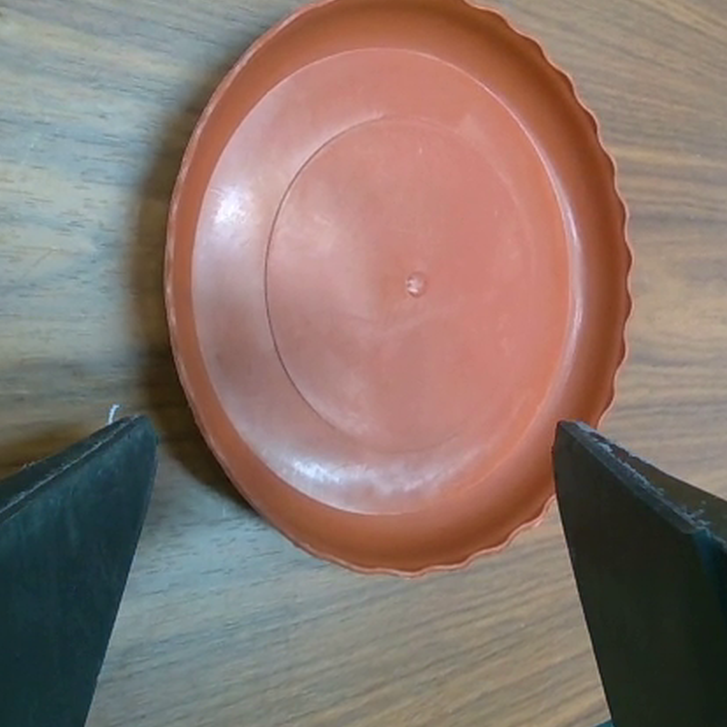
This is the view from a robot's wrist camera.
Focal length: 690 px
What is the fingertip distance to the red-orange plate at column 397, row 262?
approximately 0.081 m

